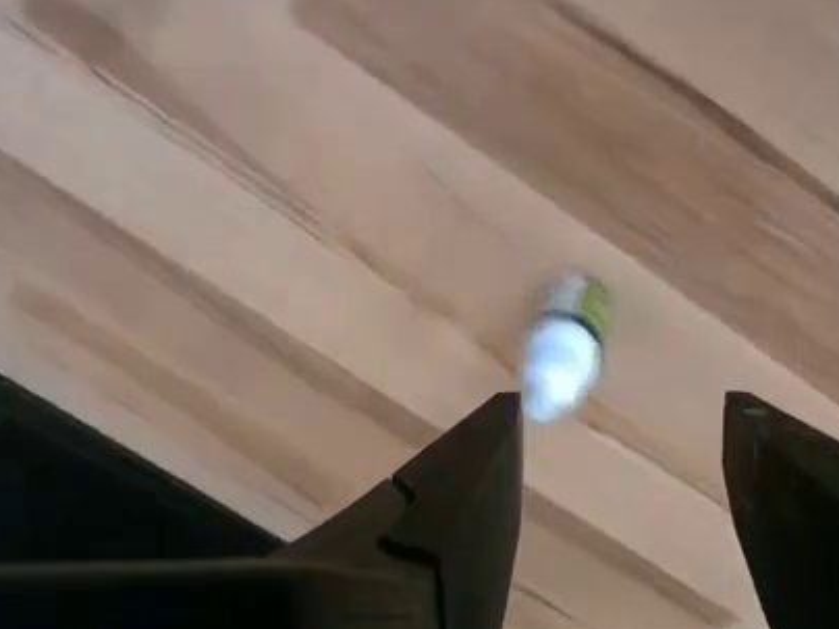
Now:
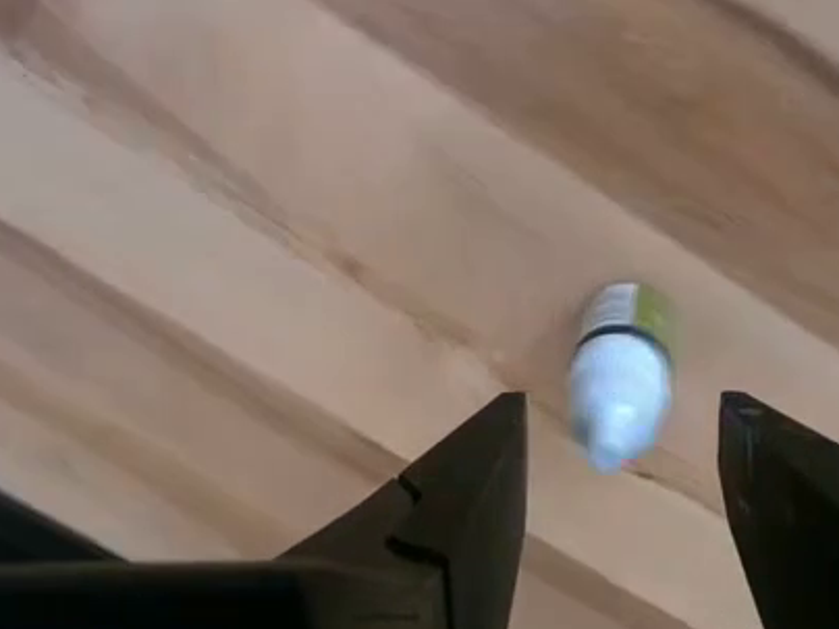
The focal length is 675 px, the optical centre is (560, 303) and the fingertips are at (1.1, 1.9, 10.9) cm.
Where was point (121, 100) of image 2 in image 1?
[184, 119]
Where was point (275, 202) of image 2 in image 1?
[302, 200]
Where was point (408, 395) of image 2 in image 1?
[403, 354]
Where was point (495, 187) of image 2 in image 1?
[474, 198]
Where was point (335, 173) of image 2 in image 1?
[350, 180]
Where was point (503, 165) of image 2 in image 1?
[481, 181]
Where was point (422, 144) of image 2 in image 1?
[417, 162]
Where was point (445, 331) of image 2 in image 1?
[432, 304]
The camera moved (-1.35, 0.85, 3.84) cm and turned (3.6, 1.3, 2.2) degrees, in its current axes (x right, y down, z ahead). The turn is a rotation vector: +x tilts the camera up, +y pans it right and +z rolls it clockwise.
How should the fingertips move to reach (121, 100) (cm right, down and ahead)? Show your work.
In image 1: (184, 119)
Lens distortion: small
Without the rotation = (184, 119) rotated by (-3.6, -1.3, -2.2) degrees = (163, 177)
Parallax in y = 177 − 100 = 77 px
Pixels from centre = 177 − 303 = -126 px
Depth = (focal length × move down − pixels from centre × move ahead) / parallax = (675 × 0.85 − (-126) × 3.84) / 77 = (573.75 − (-483.84)) / 77 = 1057.59 / 77 = 13.7 cm
Right of the camera = (x − centre x) × depth / focal length = (121 − 560) × 13.7 / 675 = -8.9 cm
Down from the camera = (y − centre y) × depth / focal length = (100 − 303) × 13.7 / 675 = -4.1 cm
Offset = (right, down, depth) − fingertips = (-8.9, -4.1, 13.7) − (1.1, 1.9, 10.9) = (-10.0, -6.0, 2.8) cm
Would the fingertips close on that exact spot? no
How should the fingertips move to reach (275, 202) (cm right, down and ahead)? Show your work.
In image 1: (302, 200)
Lens distortion: small
Without the rotation = (302, 200) rotated by (-3.6, -1.3, -2.2) degrees = (283, 253)
Parallax in y = 253 − 202 = 51 px
Pixels from centre = 253 − 303 = -50 px
Depth = (focal length × move down − pixels from centre × move ahead) / parallax = (675 × 0.85 − (-50) × 3.84) / 51 = (573.75 − (-192)) / 51 = 765.75 / 51 = 15.0 cm
Right of the camera = (x − centre x) × depth / focal length = (275 − 560) × 15.0 / 675 = -6.3 cm
Down from the camera = (y − centre y) × depth / focal length = (202 − 303) × 15.0 / 675 = -2.2 cm
Offset = (right, down, depth) − fingertips = (-6.3, -2.2, 15.0) − (1.1, 1.9, 10.9) = (-7.4, -4.1, 4.1) cm
Would the fingertips close on that exact spot? no
